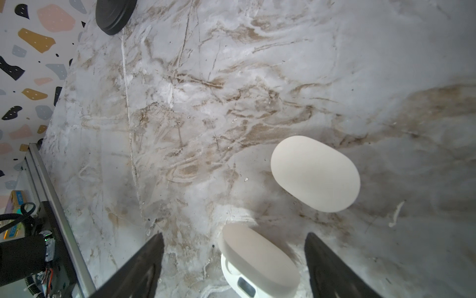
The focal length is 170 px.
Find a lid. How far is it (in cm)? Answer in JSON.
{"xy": [313, 171], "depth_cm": 11.6}
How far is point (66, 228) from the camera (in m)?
0.317
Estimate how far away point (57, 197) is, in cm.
35.7
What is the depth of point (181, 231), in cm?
19.2
